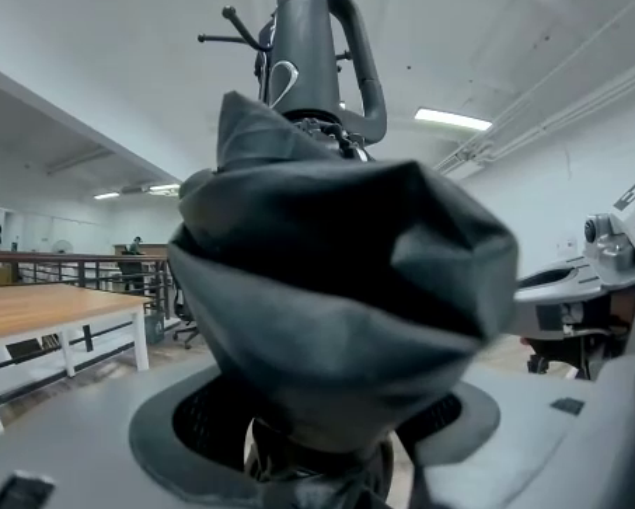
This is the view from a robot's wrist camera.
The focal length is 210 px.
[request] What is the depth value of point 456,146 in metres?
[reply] 3.89
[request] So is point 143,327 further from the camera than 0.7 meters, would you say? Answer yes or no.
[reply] yes
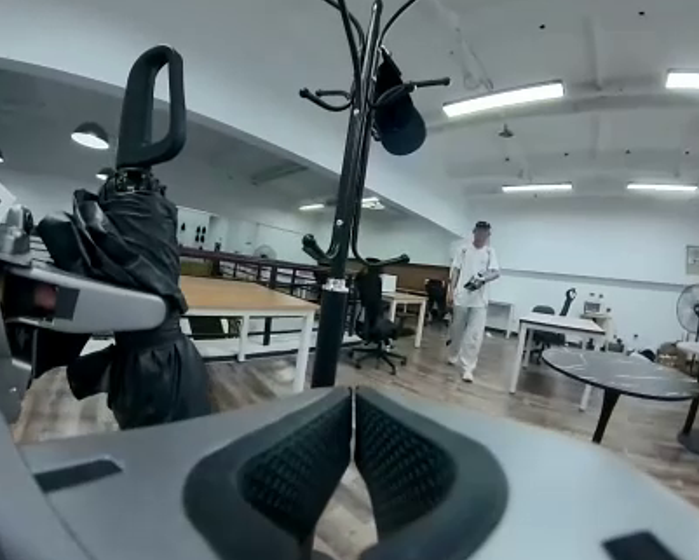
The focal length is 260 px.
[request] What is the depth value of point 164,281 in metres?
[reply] 0.17
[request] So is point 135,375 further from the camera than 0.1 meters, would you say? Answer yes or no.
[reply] yes
